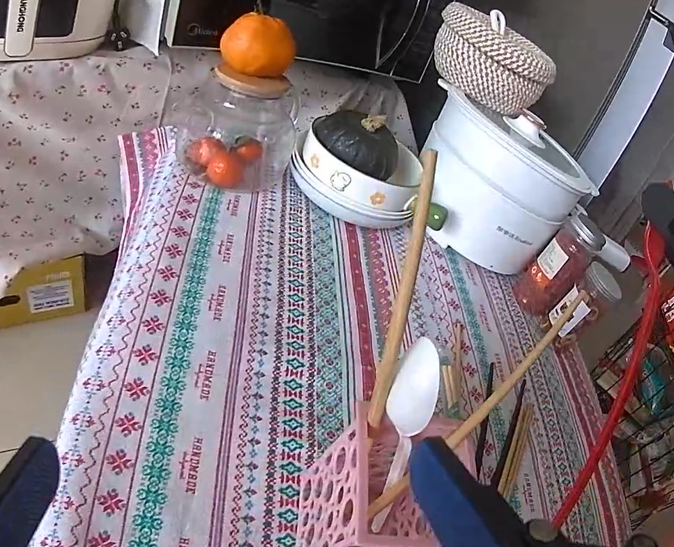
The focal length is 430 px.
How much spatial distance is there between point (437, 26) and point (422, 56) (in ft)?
0.210

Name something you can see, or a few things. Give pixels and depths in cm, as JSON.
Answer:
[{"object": "striped tablecloth", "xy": [224, 371], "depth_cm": 30.3}]

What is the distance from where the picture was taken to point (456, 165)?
1.647 ft

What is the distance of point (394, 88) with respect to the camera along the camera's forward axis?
741 mm

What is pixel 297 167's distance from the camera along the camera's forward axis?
488 millimetres

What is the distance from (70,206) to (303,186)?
0.349 meters

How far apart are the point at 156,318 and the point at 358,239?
25.6cm

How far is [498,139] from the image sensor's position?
451 millimetres

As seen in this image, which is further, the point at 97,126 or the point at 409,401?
the point at 97,126

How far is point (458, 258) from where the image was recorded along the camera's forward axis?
0.558m

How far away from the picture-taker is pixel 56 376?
0.521 m

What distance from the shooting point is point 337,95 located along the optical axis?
68.0 cm

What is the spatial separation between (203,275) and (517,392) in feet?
1.146

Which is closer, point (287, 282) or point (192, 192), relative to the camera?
point (287, 282)

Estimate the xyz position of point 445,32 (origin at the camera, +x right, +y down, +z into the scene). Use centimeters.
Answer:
(16.1, -31.7, 49.3)

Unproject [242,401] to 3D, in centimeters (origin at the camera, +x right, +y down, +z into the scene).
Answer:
(-6.7, 9.2, 29.5)

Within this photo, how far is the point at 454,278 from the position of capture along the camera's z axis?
521 millimetres

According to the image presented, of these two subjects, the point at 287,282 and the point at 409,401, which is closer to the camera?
the point at 409,401
